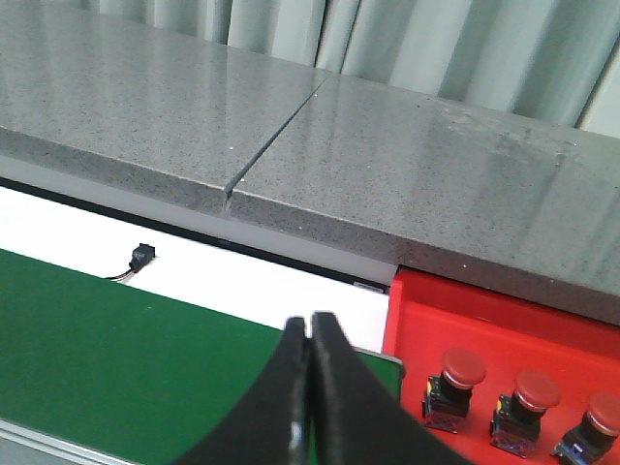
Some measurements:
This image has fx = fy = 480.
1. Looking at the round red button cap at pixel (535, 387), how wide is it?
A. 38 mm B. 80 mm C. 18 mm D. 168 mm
A
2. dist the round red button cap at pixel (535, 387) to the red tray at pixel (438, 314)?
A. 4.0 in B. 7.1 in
B
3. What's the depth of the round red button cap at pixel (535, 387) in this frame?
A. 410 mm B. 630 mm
A
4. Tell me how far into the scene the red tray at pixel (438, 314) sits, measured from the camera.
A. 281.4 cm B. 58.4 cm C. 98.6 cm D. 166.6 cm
B
